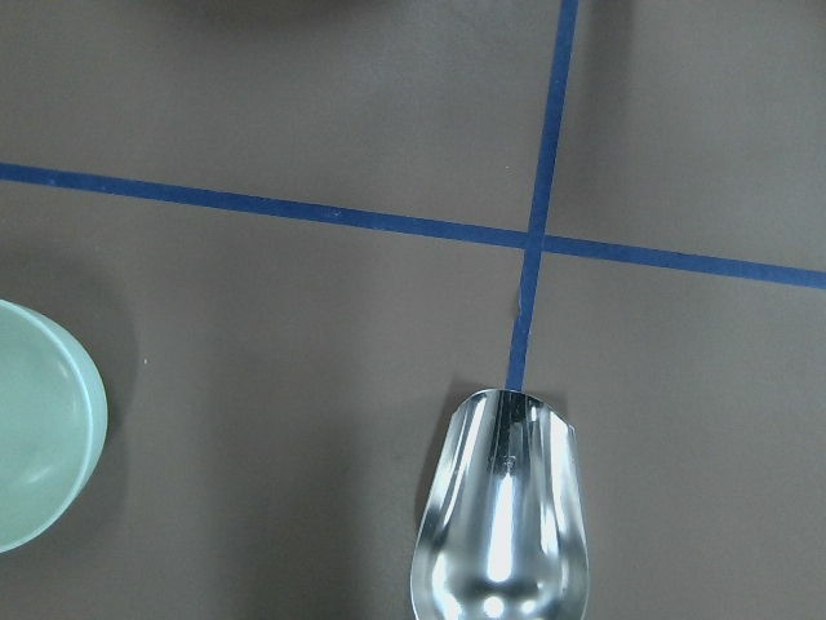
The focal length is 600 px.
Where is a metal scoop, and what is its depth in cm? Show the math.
Position in the image: (507, 517)
Edges: (426, 504), (581, 504)
Apparent size = 581 - 426 = 155 px
Physical size ≈ 9.0 cm
Depth = focal length × physical size / apparent size = 600 × 9.0 / 155 = 34.8 cm
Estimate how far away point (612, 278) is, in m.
0.355
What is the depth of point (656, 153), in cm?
35.3
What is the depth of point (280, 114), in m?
0.352
